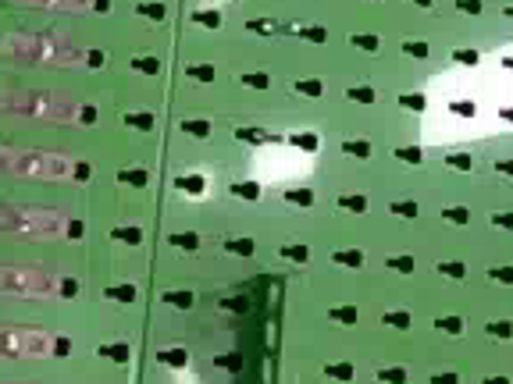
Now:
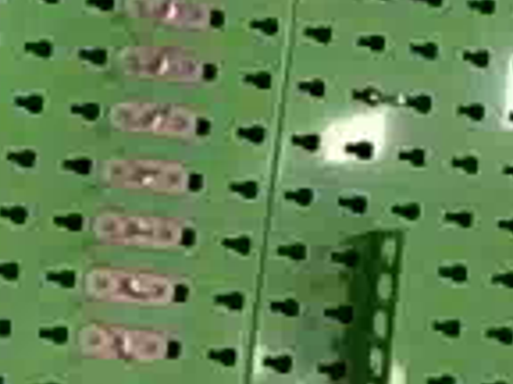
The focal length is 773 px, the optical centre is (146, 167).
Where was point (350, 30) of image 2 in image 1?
[234, 68]
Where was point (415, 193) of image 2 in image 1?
[302, 234]
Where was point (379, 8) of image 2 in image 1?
[262, 46]
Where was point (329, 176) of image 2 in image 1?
[215, 218]
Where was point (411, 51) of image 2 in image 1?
[296, 89]
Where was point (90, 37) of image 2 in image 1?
out of view
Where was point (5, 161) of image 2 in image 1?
out of view
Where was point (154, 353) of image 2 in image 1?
out of view
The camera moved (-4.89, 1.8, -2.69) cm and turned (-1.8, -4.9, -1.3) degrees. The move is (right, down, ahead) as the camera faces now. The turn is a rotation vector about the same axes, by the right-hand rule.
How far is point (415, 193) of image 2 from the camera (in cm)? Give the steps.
Match in image 1: (302, 234)
Lens distortion: small
With the camera's turn undone = (302, 234) rotated by (1.8, 4.9, 1.3) degrees = (370, 215)
Disparity in x = 370 - 415 = -45 px
Pixels from centre = 370 - 146 = 224 px
Depth = (focal length * move right - pixels from centre * move ahead) / disparity = (773 * (-4.89) - 224 * (-2.69)) / (-45) = (-3779.97 - (-602.56)) / (-45) = -3177.41 / (-45) = 70.6 cm
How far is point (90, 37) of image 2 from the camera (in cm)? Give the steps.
Match in image 1: out of view, so can't triangulate
Depth by eye: about 69.2 cm
